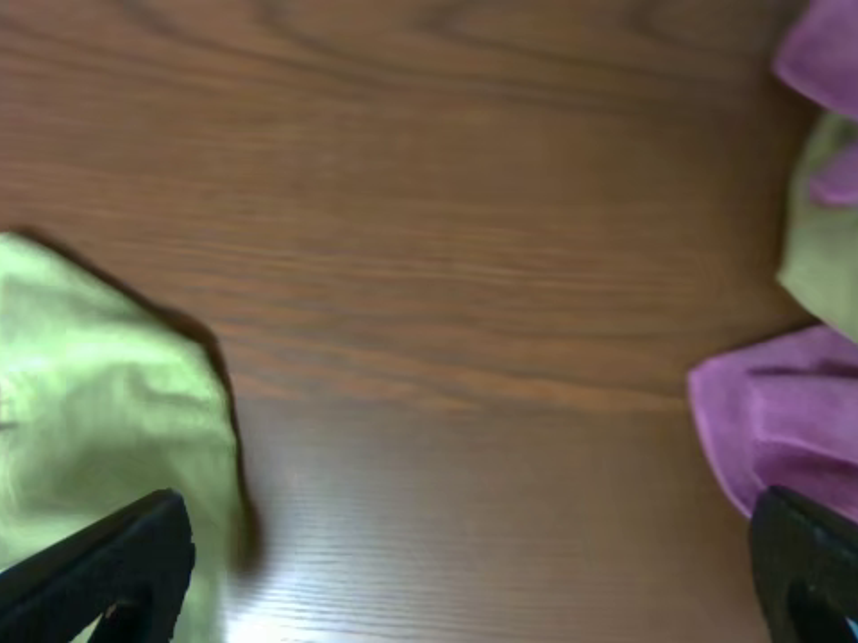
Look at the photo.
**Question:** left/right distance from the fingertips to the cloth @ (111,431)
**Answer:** Compared with the fingertips, the cloth @ (111,431) sits off to the side by 21.5 cm to the left.

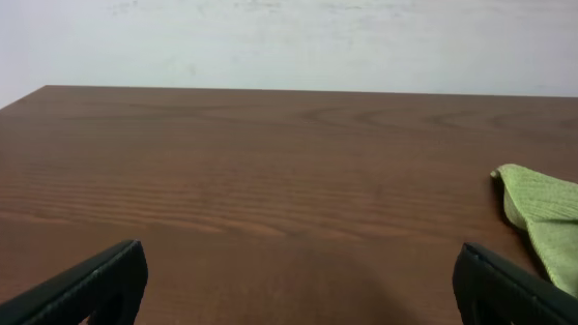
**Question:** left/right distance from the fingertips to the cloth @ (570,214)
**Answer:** Compared with the fingertips, the cloth @ (570,214) sits off to the side by 27.7 cm to the right.

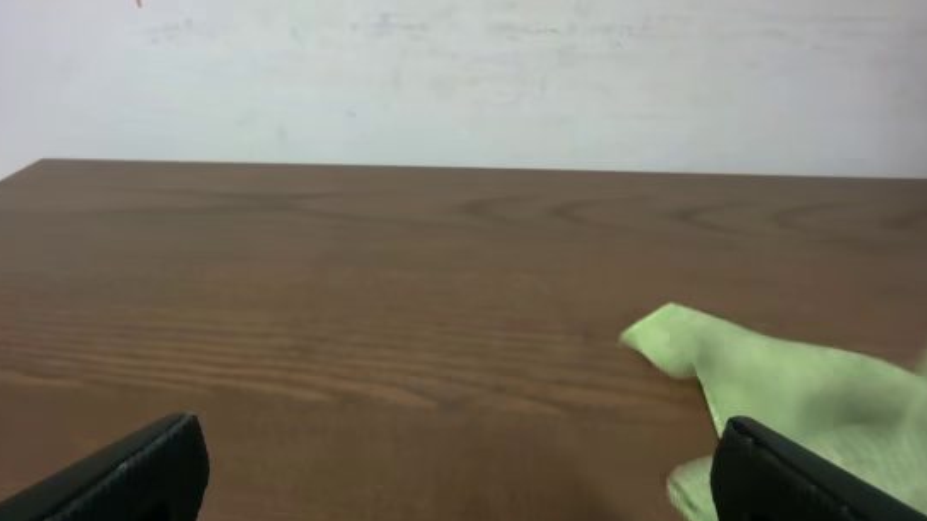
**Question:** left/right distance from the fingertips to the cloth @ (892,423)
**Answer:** Compared with the fingertips, the cloth @ (892,423) sits off to the side by 24.6 cm to the right.

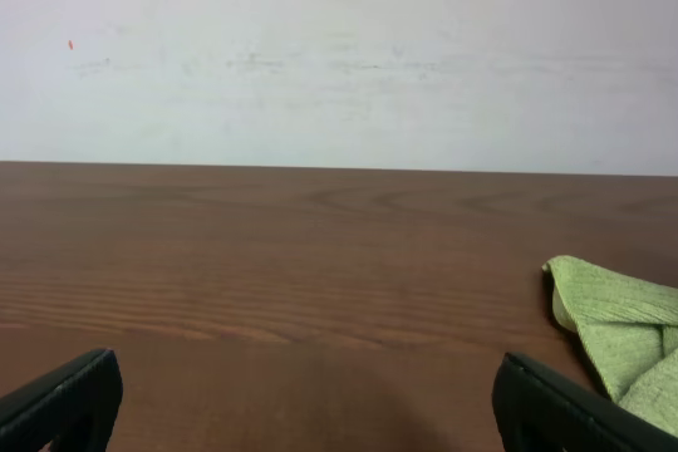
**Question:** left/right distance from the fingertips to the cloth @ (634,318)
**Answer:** Compared with the fingertips, the cloth @ (634,318) sits off to the side by 27.4 cm to the right.

